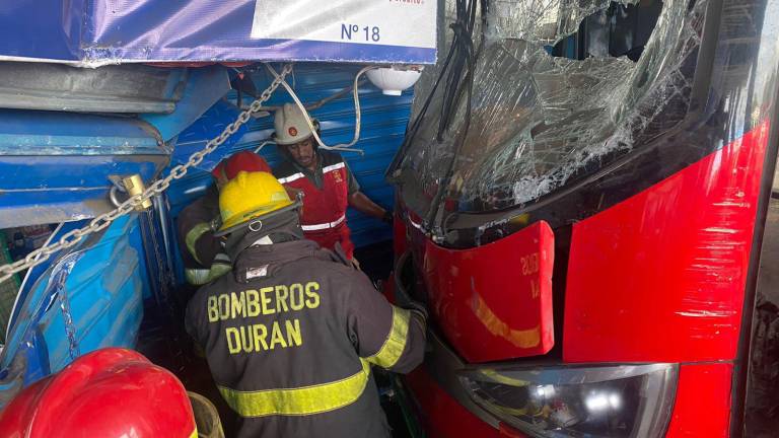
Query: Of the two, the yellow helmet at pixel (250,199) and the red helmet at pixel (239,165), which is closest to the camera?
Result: yellow helmet
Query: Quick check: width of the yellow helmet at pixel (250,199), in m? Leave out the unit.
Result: 0.23
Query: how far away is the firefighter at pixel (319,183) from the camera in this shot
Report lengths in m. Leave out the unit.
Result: 3.75
